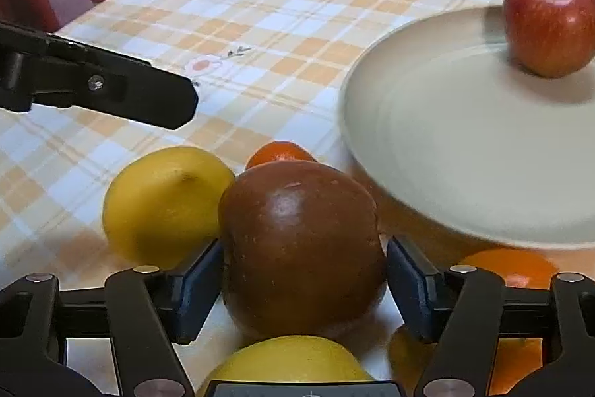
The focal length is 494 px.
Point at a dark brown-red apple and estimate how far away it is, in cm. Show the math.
Position in the image: (302, 251)
Opposite edges: (224, 253), (380, 245)
Size in pixels = sqrt((380 - 224)^2 + (253 - 245)^2) = 156 px
True size: about 4.3 cm
Depth = focal length * true size / size in pixels = 494 * 4.3 / 156 = 13.6 cm
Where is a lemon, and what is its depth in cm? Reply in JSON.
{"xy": [167, 202], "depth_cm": 18.4}
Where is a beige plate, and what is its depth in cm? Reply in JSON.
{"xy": [520, 159], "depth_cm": 22.8}
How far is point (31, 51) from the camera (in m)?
0.108
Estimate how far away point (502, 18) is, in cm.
27.0
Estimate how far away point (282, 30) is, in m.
0.384
